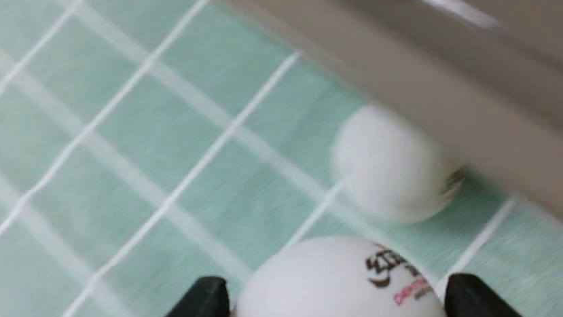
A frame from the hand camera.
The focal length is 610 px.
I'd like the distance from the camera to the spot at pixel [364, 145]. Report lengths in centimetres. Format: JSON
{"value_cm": 17.8}
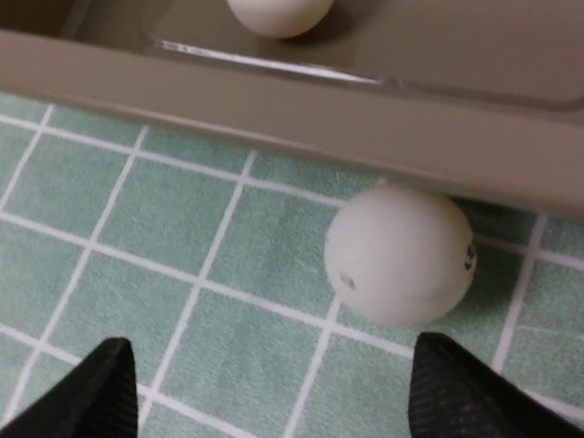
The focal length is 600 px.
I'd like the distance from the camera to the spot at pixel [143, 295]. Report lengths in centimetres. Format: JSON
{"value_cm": 20.7}
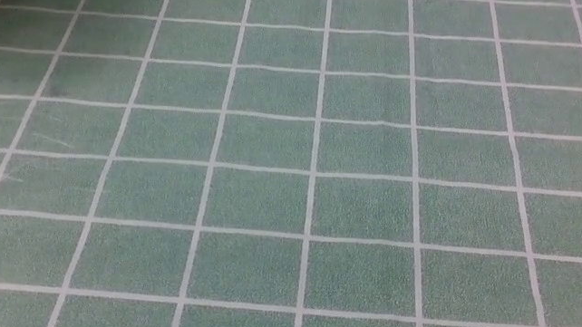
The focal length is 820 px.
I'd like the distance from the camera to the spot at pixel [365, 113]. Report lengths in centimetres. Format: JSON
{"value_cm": 41.6}
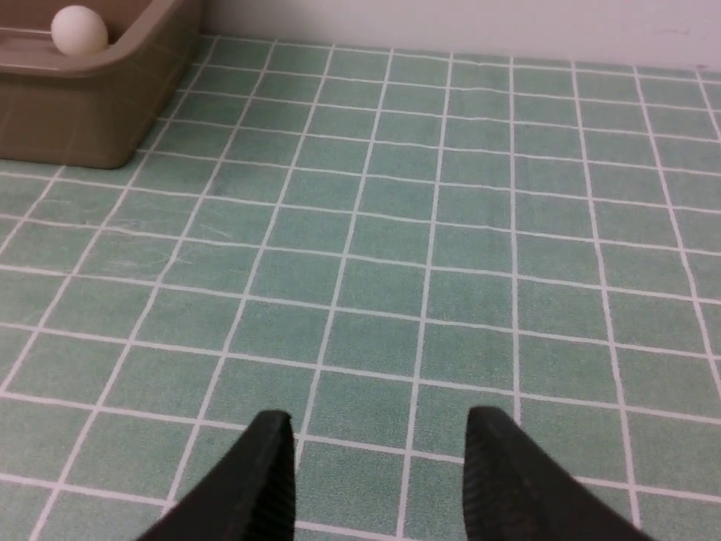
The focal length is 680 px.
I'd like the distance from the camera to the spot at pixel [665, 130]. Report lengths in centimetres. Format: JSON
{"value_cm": 48.7}
